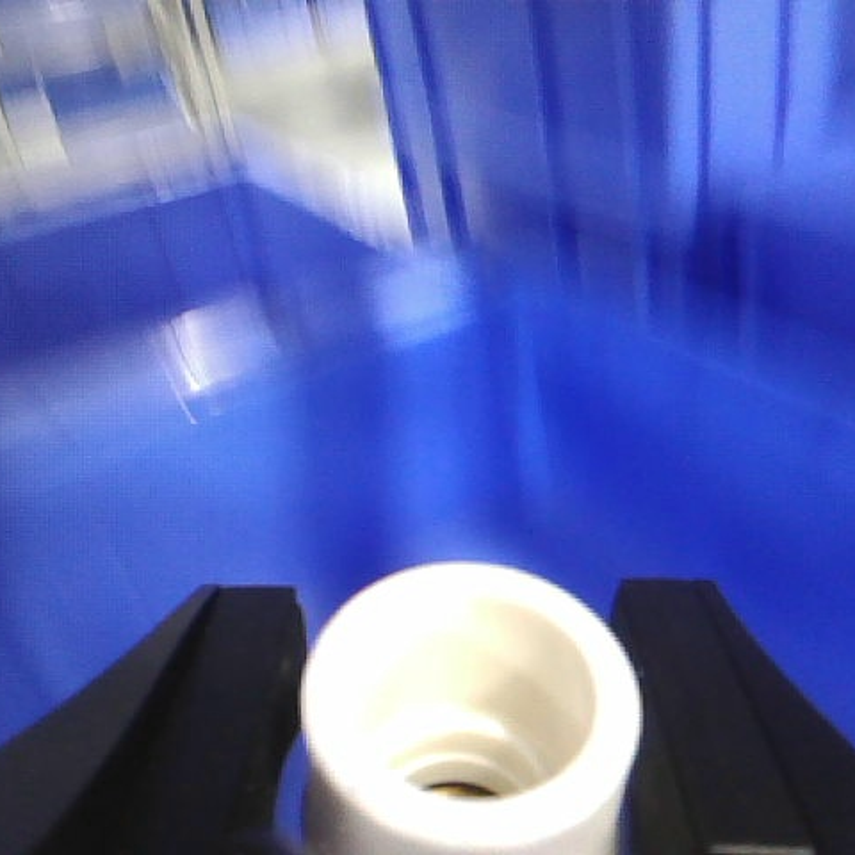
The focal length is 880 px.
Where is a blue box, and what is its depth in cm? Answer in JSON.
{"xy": [426, 428], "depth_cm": 48.0}
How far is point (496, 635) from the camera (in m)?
0.103
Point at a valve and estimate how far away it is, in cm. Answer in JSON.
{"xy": [471, 704], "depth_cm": 10.3}
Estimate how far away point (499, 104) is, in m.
0.633
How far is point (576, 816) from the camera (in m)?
0.078
